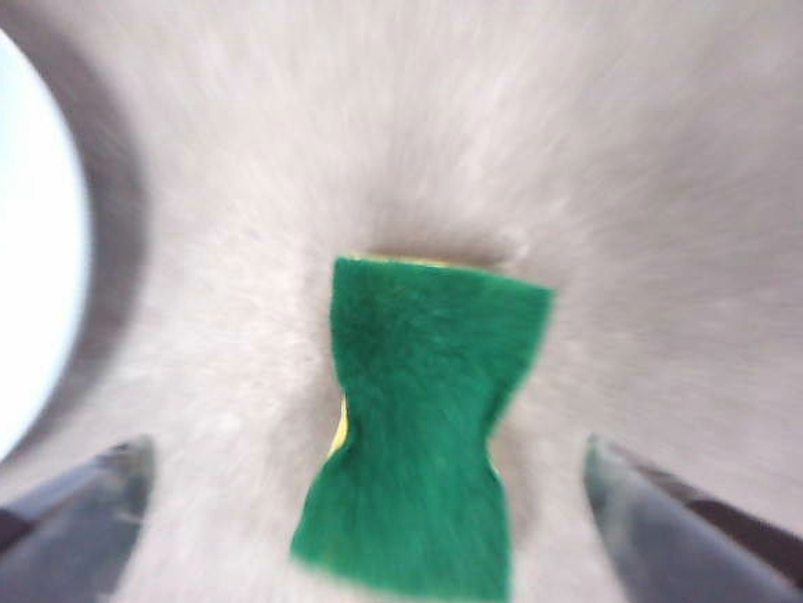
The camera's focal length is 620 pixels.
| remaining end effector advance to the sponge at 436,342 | 4.9 cm |
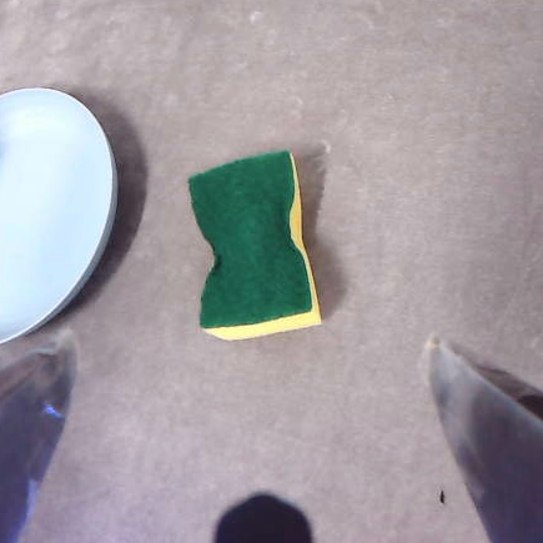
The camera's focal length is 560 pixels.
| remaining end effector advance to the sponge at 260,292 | 15.9 cm |
